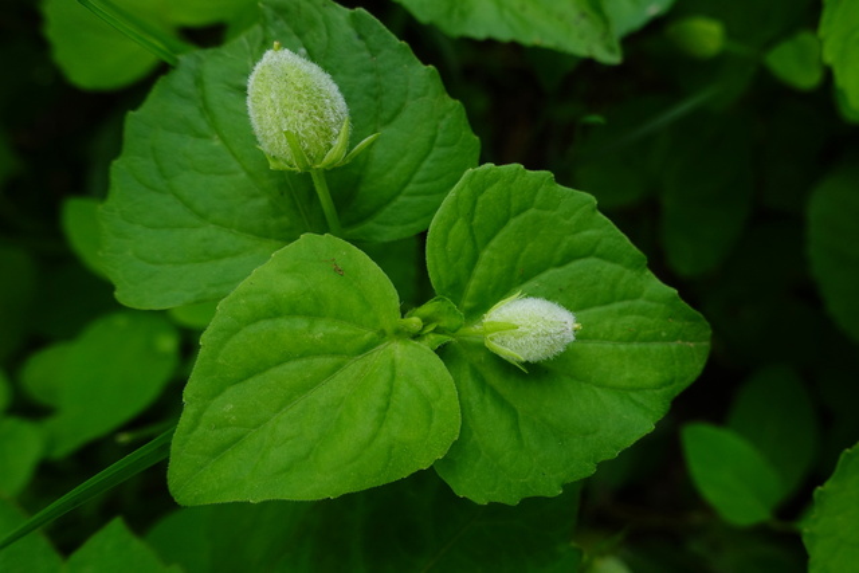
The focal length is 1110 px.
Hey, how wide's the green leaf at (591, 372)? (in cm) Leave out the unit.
2.7
